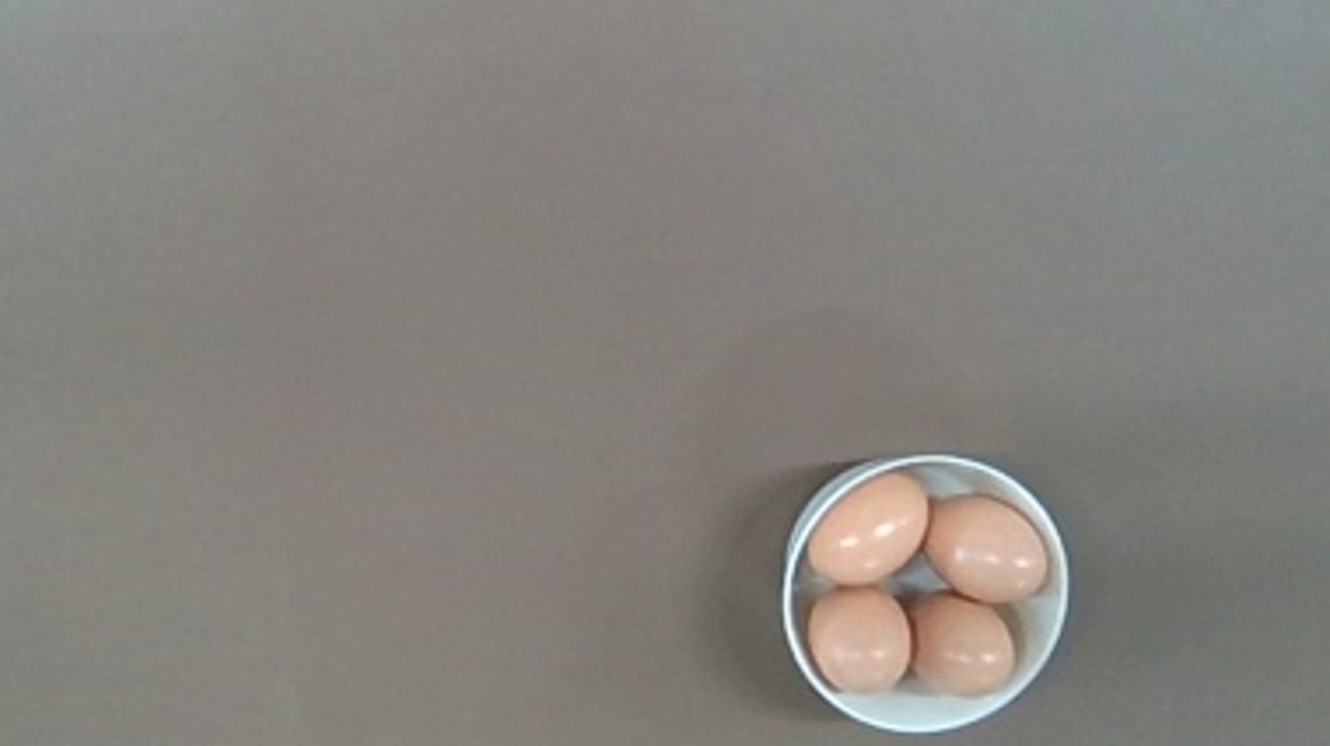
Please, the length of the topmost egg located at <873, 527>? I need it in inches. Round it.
close to 2 inches
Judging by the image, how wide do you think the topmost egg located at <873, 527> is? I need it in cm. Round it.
About 4 centimetres across.
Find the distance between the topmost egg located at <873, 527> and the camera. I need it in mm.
562 millimetres from the camera.
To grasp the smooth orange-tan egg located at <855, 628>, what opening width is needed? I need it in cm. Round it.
4 centimetres, roughly.
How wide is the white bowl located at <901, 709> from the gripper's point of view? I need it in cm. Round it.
roughly 12 centimetres
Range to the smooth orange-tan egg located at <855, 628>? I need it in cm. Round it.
The depth is 57 centimetres.
